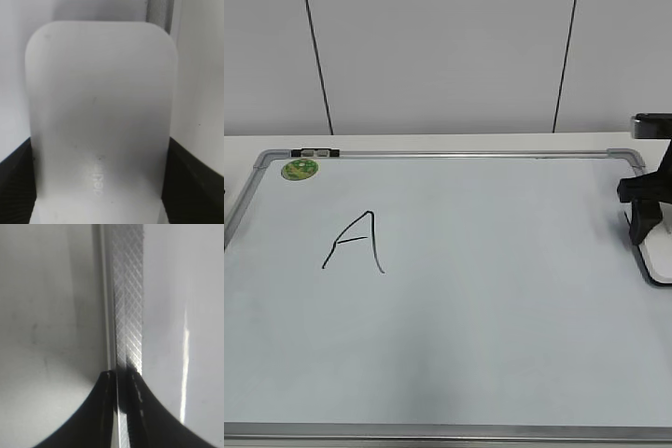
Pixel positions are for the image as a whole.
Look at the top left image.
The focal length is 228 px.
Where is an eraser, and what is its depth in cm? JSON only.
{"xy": [99, 103], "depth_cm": 9.3}
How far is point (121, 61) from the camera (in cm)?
8.9
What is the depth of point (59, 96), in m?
0.093
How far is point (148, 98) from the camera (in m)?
0.094
